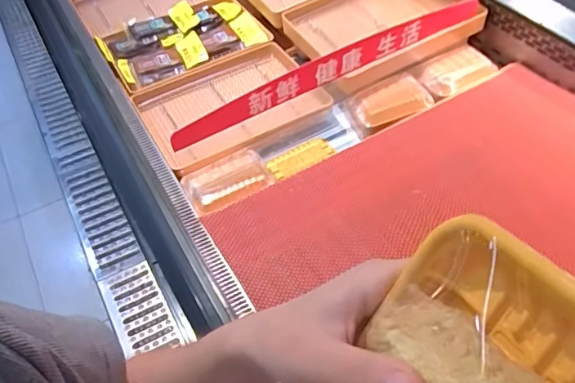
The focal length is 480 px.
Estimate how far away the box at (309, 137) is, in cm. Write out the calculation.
Endpoints: (265, 167), (353, 119)
Physical size ≈ 22.4 cm
Size in the image = √((353 - 265)² + (167 - 119)²) = 100 px
Distance = focal length × physical size / size in the image = 480 × 22.4 / 100 = 107.5 cm
